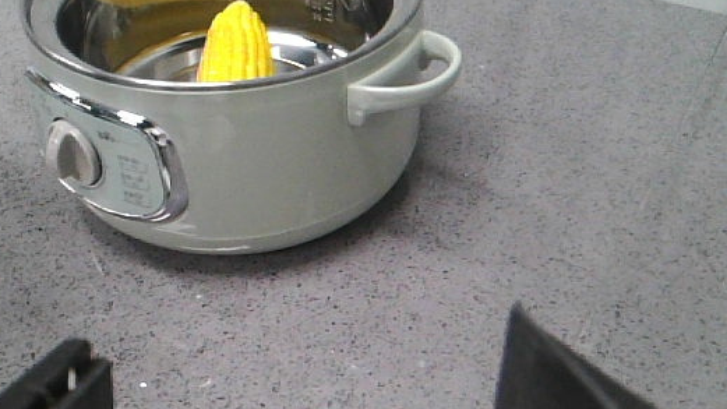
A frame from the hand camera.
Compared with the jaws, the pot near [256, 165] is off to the left.
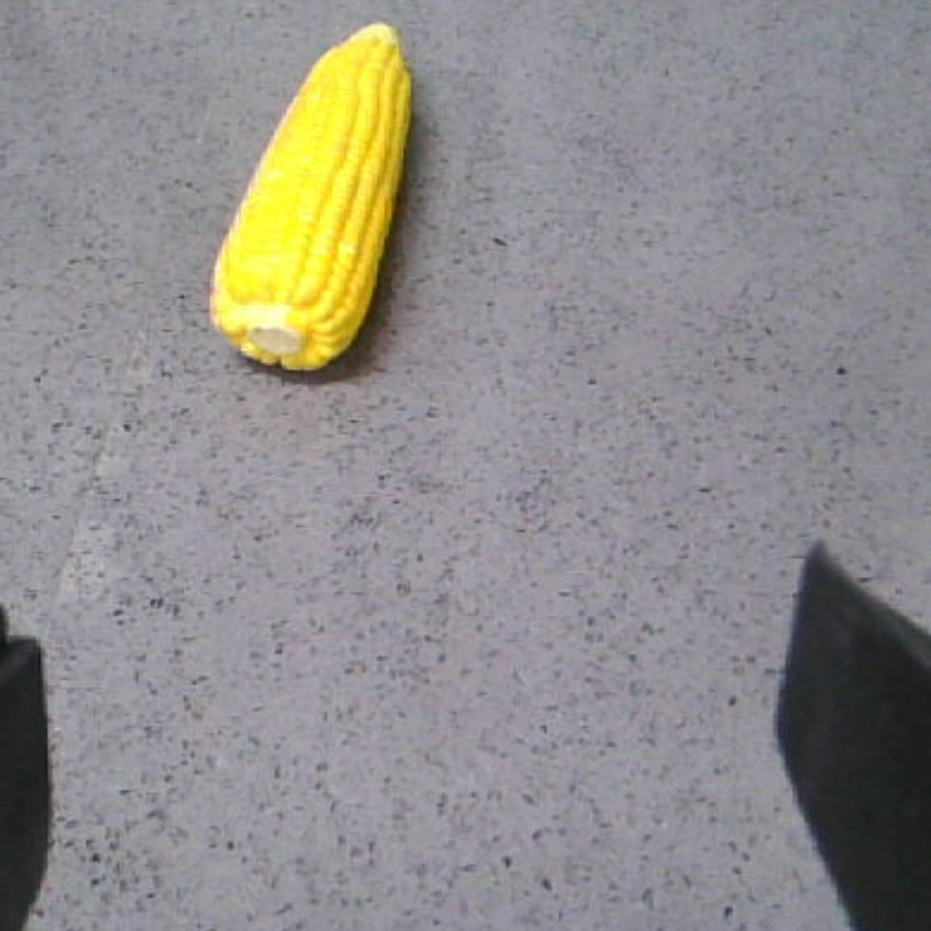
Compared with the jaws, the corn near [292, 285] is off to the left.
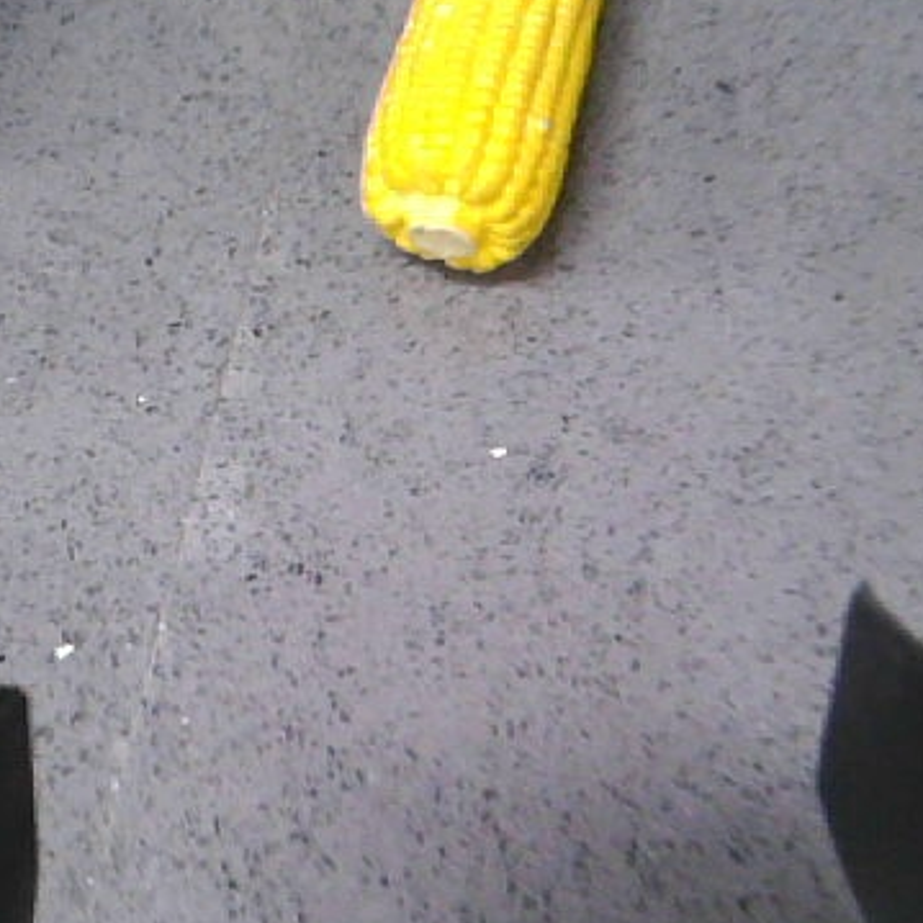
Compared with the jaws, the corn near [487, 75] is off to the right.
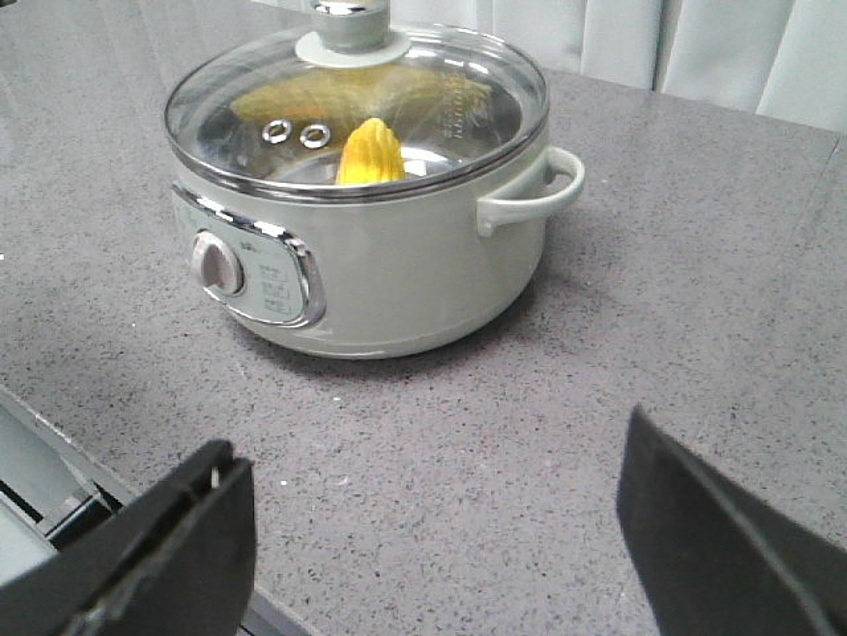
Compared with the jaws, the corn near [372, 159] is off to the left.
